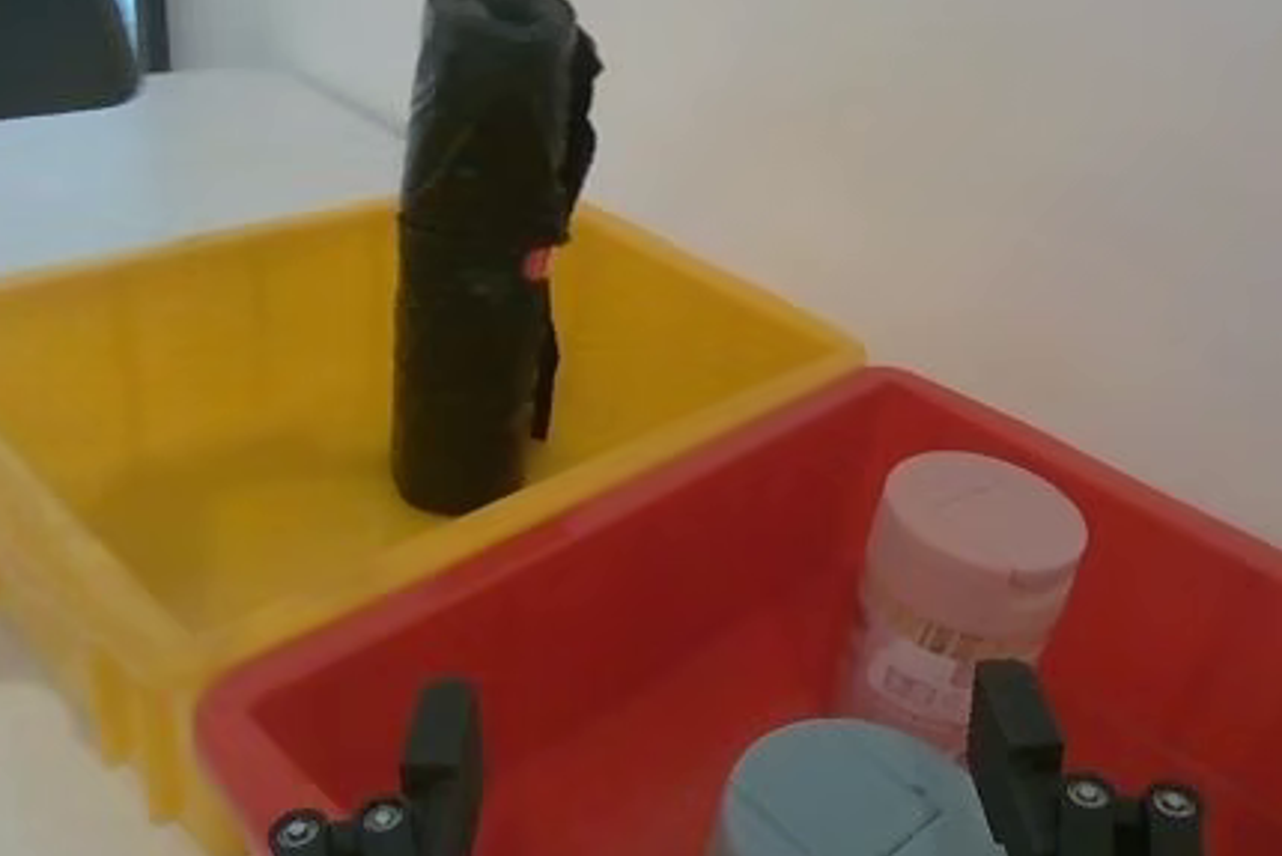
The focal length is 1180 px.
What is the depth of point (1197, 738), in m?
0.328
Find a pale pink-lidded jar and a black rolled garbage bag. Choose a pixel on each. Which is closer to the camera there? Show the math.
Pale pink-lidded jar: pixel (961, 583), depth ≈ 27.0 cm
Black rolled garbage bag: pixel (484, 243), depth ≈ 33.5 cm
Comparison: 27.0 < 33.5
Answer: pale pink-lidded jar
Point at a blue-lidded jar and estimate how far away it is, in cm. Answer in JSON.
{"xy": [842, 821], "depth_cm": 19.3}
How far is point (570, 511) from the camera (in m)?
0.280
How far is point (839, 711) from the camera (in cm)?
31.2
